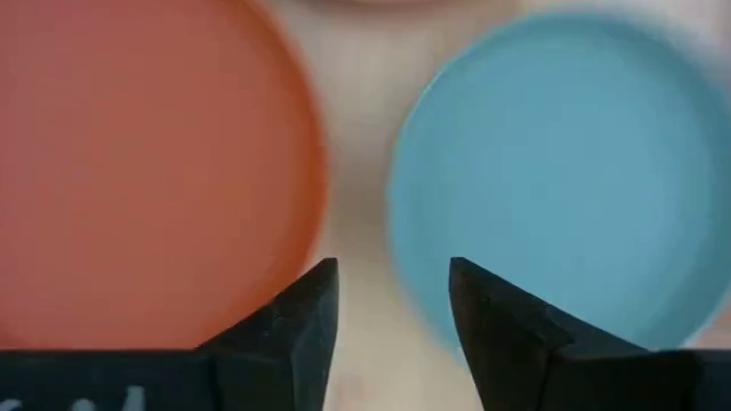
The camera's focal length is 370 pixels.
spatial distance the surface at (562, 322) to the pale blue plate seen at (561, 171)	6 in.
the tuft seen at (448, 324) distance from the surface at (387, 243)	Not in the image.
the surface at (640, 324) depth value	8 in.
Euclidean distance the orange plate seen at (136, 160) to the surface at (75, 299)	3 in.
